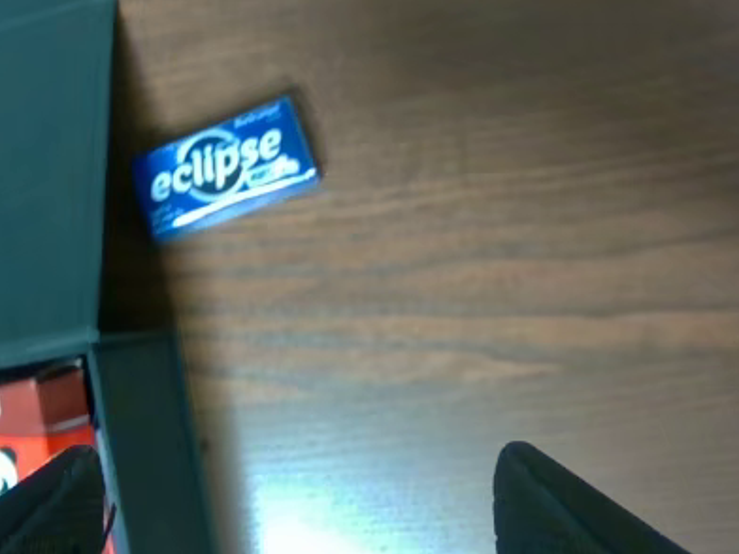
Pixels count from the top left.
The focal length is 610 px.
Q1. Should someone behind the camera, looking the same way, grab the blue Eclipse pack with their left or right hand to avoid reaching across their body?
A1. left

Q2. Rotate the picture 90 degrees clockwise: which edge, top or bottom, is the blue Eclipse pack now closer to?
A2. top

